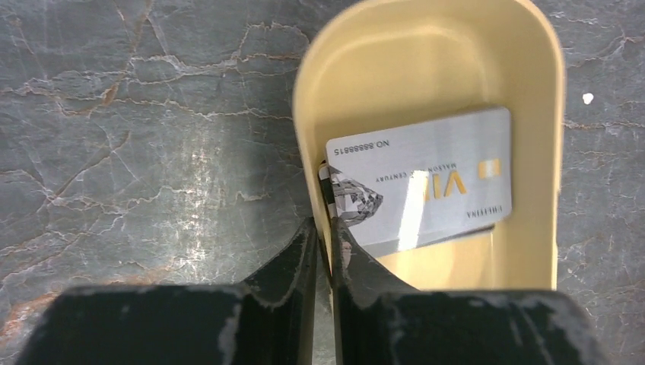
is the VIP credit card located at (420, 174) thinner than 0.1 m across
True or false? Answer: true
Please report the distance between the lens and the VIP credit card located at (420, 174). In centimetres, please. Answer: 15.1 cm
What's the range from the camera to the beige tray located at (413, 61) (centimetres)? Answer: 15.5 cm
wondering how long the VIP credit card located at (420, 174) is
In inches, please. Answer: 3.4 in
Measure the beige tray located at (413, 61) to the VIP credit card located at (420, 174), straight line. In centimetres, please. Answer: 5.4 cm
